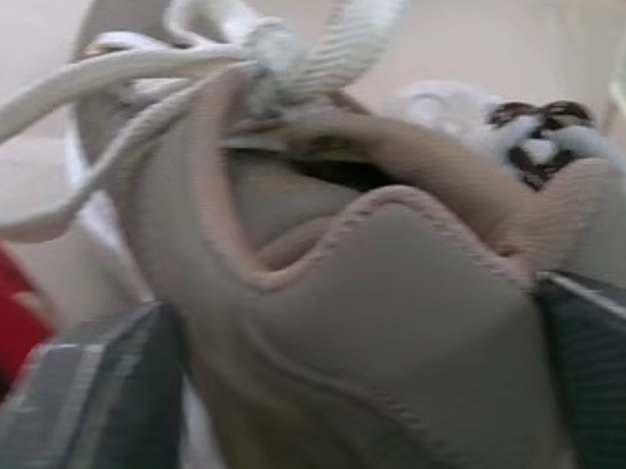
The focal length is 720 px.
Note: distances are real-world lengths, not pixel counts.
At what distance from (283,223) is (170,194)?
0.019 meters

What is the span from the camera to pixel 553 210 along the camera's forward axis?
0.104 m

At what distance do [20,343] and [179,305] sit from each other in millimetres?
53

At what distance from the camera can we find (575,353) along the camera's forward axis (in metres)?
0.087

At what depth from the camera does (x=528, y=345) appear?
92mm

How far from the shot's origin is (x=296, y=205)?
114mm

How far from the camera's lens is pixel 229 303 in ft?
0.310

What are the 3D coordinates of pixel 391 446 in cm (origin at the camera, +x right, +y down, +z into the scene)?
(1.0, 2.6, 8.9)

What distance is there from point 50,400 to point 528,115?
21.7cm

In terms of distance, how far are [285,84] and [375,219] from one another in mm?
48

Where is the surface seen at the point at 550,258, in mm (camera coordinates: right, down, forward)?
(32, 3, 98)

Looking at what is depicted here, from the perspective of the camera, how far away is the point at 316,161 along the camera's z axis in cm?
12.7

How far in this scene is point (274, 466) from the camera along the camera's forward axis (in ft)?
0.332

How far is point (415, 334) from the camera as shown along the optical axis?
0.088m

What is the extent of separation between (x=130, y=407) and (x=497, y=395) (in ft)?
0.151

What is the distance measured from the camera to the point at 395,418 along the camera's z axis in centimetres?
8.7

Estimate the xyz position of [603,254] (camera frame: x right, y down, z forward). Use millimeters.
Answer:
(41, 3, 102)
